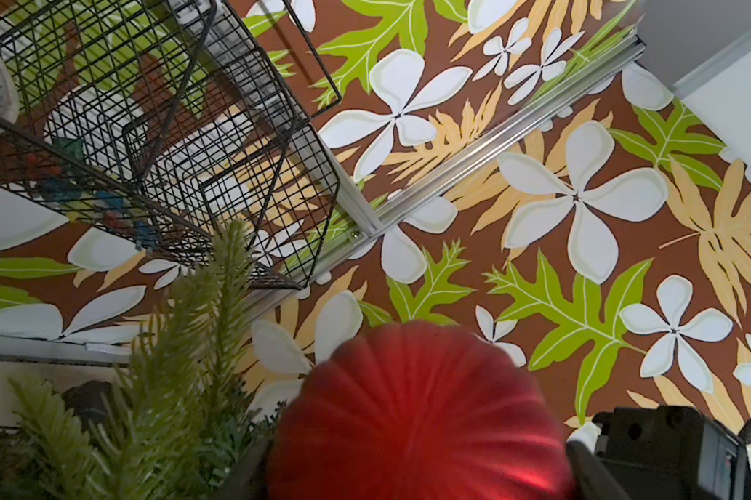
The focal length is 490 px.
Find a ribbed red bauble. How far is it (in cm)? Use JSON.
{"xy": [418, 473], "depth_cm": 7.0}
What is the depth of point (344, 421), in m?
0.07
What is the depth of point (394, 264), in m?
0.83
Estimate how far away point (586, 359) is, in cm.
71.4
